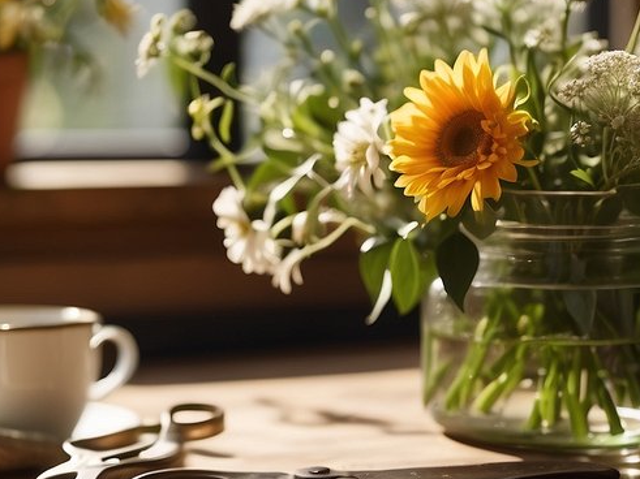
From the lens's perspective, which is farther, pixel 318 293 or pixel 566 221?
pixel 318 293

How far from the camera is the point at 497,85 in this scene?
3.86 feet

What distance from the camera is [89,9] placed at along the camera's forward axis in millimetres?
1747

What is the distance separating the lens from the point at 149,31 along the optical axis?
4.19ft

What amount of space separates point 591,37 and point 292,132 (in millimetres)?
233

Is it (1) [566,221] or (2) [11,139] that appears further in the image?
(2) [11,139]

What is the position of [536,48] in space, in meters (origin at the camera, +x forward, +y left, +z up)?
(1.23, -0.15, 0.14)

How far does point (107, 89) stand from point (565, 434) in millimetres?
716

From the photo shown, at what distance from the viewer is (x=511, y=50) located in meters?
1.24

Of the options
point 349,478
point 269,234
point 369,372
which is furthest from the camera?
point 369,372

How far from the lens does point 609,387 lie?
119 centimetres

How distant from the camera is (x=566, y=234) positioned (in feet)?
3.76

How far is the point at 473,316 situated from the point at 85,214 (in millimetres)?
562

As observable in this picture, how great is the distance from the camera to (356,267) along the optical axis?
5.89ft

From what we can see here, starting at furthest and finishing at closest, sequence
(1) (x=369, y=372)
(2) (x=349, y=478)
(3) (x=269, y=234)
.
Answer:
(1) (x=369, y=372) → (3) (x=269, y=234) → (2) (x=349, y=478)

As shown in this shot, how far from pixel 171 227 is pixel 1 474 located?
63 cm

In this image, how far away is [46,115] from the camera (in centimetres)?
771

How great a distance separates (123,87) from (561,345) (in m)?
6.39

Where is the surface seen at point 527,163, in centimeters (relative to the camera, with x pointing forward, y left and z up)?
(111, -13, 5)

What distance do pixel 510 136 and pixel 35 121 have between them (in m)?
5.97

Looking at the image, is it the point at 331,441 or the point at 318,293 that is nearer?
the point at 331,441

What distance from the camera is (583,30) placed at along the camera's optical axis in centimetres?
199

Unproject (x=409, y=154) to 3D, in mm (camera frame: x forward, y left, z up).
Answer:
(1052, -55, 52)
